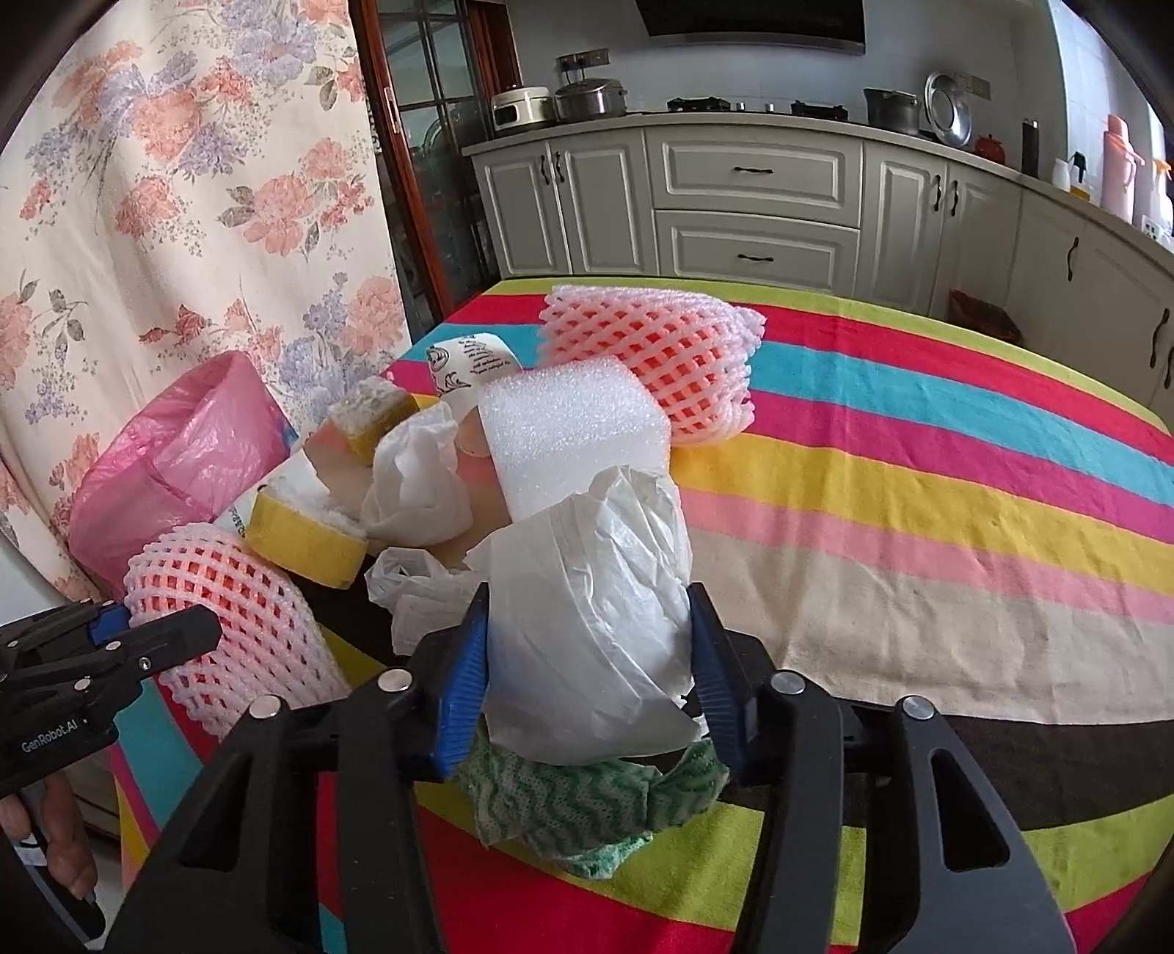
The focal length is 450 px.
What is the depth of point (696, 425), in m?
0.195
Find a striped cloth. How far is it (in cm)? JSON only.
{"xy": [935, 511], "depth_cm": 17.3}
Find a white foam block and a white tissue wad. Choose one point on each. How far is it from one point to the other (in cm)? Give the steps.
White foam block: pixel (560, 425), depth ≈ 14.9 cm
White tissue wad: pixel (588, 601), depth ≈ 10.0 cm
Offset across the image ≈ 4.7 cm
Depth offset = 14.9 − 10.0 = 4.9 cm
Straight-line distance = √(offset across the image² + depth offset²) = √(4.7² + 4.9²) = 6.8 cm
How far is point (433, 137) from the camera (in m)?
1.522
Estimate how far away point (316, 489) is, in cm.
23.9
